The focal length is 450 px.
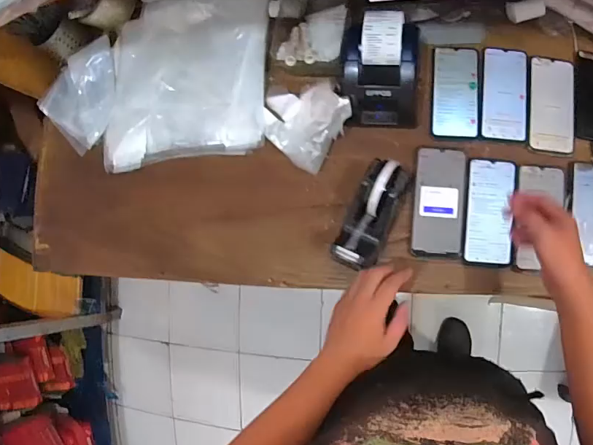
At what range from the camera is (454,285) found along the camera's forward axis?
0.636 m

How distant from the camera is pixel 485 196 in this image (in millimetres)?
634

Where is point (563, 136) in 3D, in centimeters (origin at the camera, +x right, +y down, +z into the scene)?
(41.1, -14.5, 60.9)

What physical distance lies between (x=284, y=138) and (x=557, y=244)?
1.503 feet

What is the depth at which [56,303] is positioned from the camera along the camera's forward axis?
1519 millimetres

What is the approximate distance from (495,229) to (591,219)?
0.157 meters

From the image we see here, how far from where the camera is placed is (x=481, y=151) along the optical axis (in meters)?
0.643

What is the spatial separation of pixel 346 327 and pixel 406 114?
1.124 ft

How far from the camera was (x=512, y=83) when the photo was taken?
0.634 metres

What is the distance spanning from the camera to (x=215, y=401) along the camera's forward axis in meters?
1.608

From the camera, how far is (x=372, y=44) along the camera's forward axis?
0.621 meters

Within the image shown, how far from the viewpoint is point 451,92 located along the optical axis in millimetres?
661

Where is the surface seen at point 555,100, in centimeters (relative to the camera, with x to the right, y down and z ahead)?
(39.9, -20.6, 61.2)

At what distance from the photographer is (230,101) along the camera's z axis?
29.19 inches

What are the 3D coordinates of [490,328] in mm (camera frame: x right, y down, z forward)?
(626, 346, 1340)
